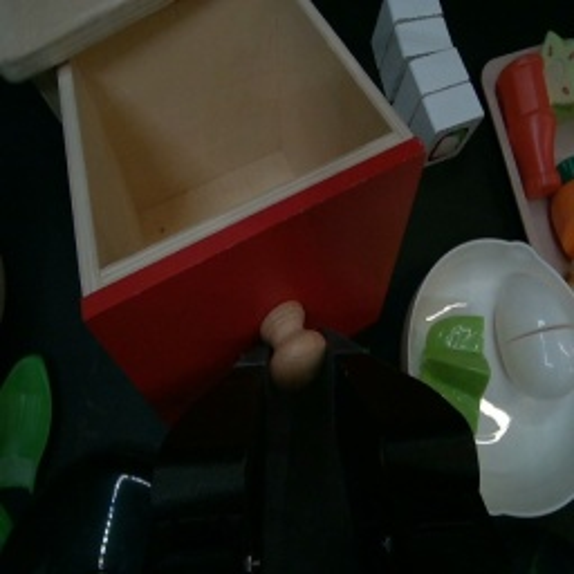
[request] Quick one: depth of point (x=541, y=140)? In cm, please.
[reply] I'd estimate 23.8 centimeters.
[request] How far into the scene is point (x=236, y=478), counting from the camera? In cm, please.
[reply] 7.0 centimeters.
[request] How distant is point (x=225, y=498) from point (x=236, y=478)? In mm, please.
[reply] Roughly 4 millimeters.
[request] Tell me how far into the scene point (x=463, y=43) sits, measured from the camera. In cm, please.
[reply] Point (x=463, y=43) sits about 27.8 centimeters away.
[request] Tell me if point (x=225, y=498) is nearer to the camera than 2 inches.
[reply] no
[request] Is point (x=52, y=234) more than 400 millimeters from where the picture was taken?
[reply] no
